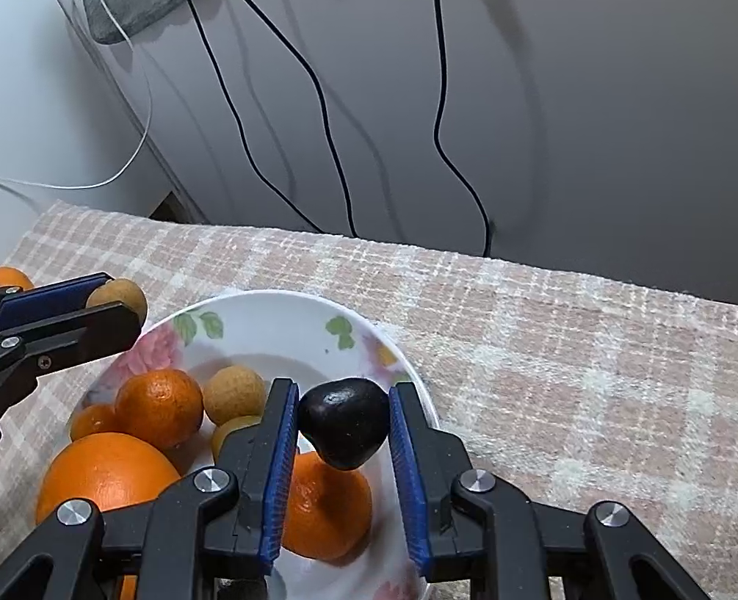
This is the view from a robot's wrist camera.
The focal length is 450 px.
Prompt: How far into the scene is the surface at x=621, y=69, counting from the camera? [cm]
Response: 25.1

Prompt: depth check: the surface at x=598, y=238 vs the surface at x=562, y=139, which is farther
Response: surface at x=598, y=238

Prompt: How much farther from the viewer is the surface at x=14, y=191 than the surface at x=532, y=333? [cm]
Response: 20.8

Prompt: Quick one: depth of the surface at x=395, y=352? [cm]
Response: 15.7

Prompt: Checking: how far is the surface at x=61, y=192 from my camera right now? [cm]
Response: 45.1

